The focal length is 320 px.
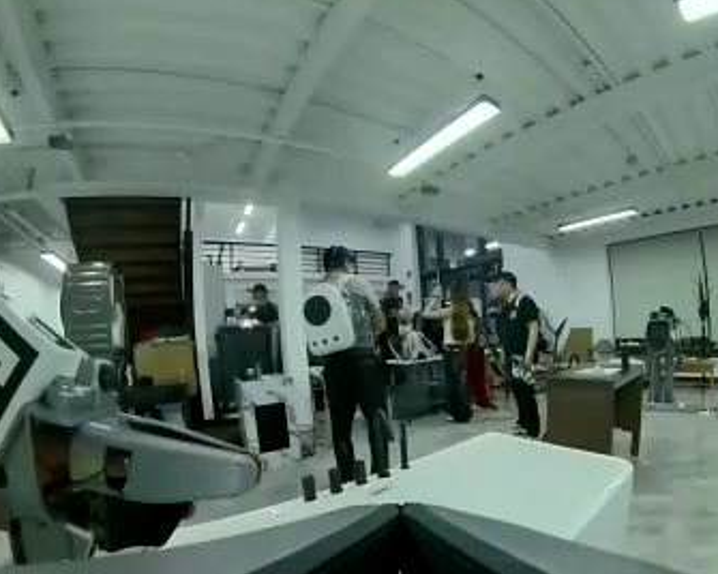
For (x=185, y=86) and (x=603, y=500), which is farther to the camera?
(x=185, y=86)

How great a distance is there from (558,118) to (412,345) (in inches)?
108.42

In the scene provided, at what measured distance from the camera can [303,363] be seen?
128.83 inches

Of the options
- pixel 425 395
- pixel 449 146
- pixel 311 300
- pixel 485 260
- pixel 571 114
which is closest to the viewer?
pixel 311 300

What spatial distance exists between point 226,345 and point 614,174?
4.862 meters

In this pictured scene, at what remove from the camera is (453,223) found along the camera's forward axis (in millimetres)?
4523

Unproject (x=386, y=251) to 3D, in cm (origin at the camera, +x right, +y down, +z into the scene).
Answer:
(45.3, -59.0, 536.7)

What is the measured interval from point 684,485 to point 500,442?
4.785 ft

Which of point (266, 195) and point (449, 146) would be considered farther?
point (266, 195)

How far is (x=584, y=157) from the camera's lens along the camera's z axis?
295.8 cm

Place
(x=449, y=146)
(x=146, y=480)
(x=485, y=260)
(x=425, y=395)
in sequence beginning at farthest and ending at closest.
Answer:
(x=485, y=260), (x=425, y=395), (x=449, y=146), (x=146, y=480)

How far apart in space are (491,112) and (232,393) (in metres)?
3.367

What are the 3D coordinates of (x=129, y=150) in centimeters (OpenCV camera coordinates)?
(-205.0, -126.1, 261.2)

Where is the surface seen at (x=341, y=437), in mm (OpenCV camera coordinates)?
(-132, 990, 1990)

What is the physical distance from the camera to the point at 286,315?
331.4 centimetres

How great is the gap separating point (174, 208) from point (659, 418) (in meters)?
5.912

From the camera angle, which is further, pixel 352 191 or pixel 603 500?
pixel 352 191

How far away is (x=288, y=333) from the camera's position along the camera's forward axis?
3.282 metres

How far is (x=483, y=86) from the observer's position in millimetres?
2157

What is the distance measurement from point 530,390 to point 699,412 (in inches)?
90.73

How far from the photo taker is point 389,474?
108.1cm

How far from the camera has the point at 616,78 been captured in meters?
1.781

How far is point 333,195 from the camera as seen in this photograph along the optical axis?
3.788 metres
